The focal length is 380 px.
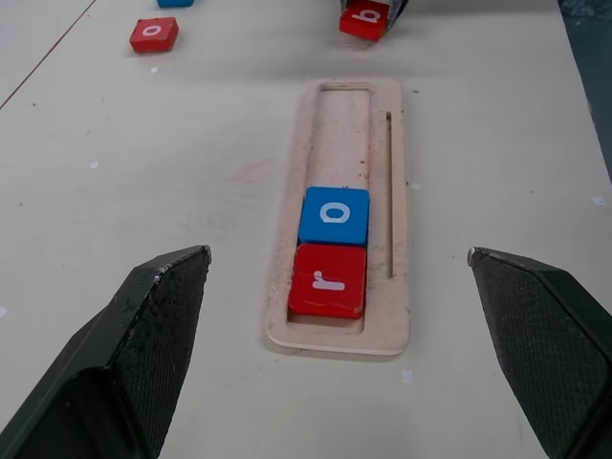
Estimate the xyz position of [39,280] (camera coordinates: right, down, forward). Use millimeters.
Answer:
(-126, 24, 178)

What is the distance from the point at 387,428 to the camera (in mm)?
135

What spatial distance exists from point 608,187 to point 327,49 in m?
0.185

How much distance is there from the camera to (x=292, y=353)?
153 millimetres

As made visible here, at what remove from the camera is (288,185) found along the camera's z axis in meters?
0.196

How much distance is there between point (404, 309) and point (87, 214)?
0.167m

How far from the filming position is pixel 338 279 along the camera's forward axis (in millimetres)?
160

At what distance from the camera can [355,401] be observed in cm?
14.2

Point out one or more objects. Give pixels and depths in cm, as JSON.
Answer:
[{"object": "wooden tray", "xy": [391, 316], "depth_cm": 15.5}]

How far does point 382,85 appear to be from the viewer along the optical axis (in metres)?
0.229

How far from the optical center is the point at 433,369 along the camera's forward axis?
0.145 metres

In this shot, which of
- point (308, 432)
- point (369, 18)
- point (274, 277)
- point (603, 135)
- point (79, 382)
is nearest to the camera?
point (79, 382)

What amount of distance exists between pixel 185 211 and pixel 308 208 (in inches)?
2.56

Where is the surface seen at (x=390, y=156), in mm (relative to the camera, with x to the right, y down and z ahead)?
(45, -40, 200)

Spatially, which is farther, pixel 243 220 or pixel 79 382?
pixel 243 220

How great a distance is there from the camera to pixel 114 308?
6.6cm

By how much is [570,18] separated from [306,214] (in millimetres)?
247

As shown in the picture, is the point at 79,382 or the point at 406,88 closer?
the point at 79,382
